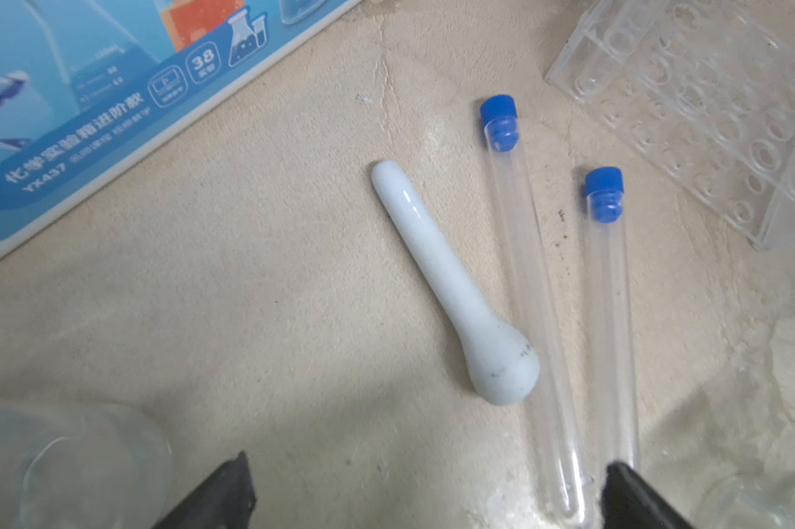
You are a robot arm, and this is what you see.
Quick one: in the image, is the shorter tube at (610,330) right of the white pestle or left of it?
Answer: right
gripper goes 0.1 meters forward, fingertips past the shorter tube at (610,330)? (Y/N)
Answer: Y
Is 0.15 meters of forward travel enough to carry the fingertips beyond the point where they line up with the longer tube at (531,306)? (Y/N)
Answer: Y
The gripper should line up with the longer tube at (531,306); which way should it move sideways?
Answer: right
